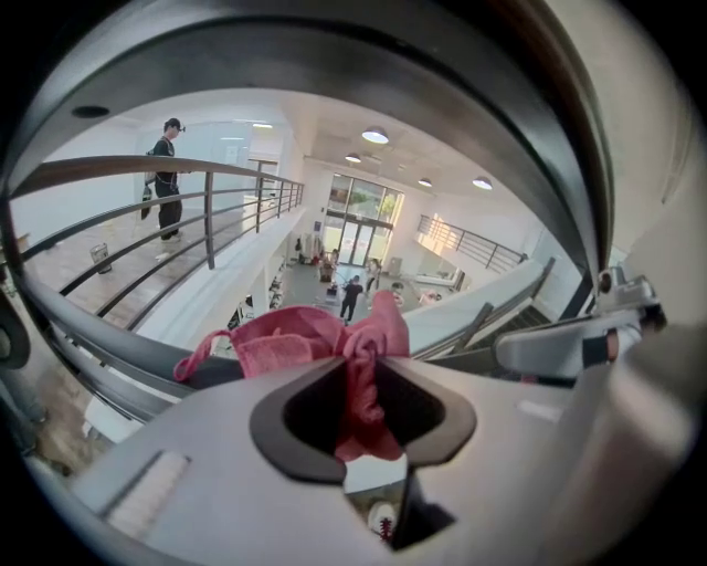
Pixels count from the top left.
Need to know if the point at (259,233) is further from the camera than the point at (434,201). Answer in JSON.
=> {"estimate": false}
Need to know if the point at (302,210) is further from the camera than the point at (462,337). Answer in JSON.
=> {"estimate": true}
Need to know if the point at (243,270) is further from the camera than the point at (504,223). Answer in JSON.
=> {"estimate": false}
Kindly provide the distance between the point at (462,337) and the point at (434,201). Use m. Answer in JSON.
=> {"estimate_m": 6.31}
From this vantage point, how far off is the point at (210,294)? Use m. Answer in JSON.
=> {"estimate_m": 0.91}
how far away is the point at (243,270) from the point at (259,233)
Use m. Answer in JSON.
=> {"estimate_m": 1.08}
